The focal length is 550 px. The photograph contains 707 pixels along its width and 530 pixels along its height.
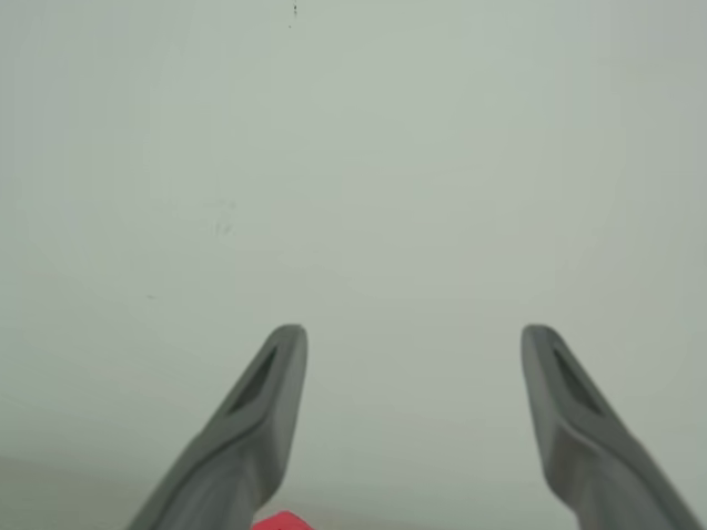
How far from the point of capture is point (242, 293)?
2.217 feet

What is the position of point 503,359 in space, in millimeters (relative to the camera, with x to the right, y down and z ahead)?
(165, 104, 578)

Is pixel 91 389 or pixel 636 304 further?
pixel 91 389

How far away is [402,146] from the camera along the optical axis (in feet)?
1.961

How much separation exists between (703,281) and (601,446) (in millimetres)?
537

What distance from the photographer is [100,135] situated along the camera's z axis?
2.367 feet

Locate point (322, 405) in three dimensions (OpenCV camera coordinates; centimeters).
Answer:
(-3.8, 17.1, 65.3)

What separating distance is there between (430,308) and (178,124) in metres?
0.375

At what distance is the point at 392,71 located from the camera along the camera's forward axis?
59.5cm

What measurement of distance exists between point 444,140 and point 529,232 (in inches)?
5.27

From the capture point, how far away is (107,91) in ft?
2.336

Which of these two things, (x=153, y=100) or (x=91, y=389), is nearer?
(x=153, y=100)

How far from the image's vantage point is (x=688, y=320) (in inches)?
20.23

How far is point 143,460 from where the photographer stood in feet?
2.448

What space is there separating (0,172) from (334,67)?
19.32 inches

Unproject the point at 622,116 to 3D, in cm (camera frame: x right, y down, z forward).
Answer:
(26.6, -14.8, 52.1)

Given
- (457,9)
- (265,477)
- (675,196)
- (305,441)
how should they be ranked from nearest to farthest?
(265,477) → (675,196) → (457,9) → (305,441)

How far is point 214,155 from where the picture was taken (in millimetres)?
672

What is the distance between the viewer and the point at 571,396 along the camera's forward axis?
8.3 cm

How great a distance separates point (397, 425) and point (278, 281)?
0.224 m

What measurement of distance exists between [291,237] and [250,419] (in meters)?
0.571

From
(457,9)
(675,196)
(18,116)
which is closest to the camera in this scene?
(675,196)

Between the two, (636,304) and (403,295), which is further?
(403,295)
